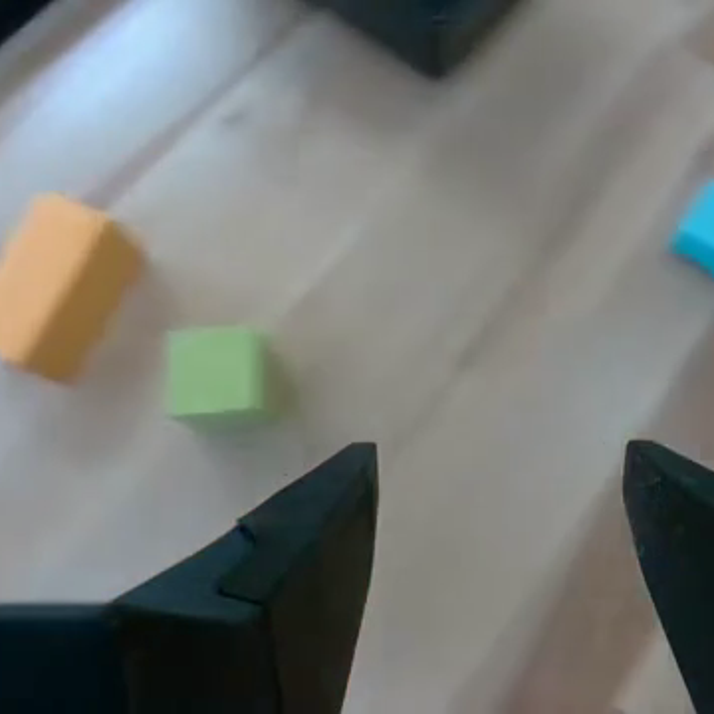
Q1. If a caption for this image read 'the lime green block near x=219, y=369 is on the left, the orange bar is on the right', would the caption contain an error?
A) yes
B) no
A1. A

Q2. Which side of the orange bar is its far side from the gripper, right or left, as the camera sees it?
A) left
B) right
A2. A

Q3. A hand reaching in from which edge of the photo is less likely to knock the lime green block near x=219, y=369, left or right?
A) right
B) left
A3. A

